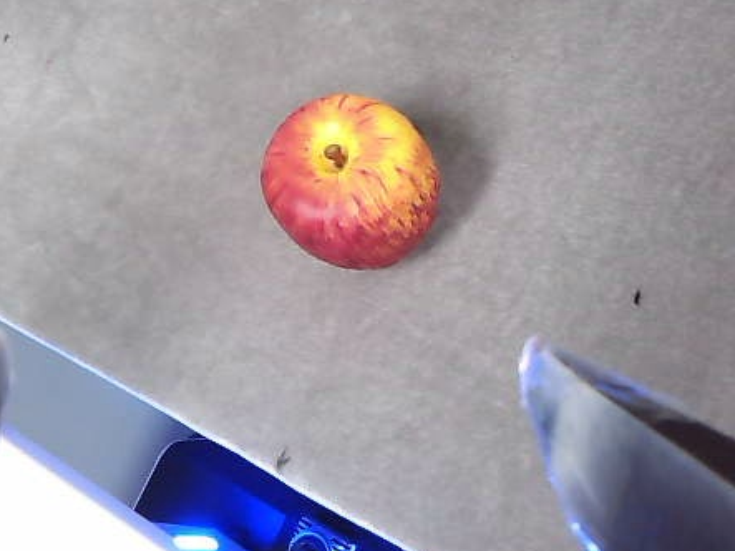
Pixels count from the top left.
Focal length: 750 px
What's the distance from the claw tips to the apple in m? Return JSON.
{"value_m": 0.172}
